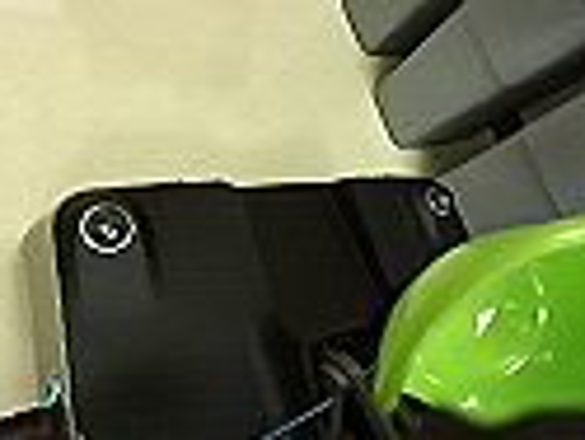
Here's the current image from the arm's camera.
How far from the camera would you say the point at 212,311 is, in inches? 18.8 in.
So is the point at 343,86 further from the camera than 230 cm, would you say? Nope.
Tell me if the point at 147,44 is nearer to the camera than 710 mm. Nope.
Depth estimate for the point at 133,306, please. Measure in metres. 0.449 m.
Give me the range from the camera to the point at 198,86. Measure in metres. 0.952 m.
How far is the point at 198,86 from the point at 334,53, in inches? 17.5 in.
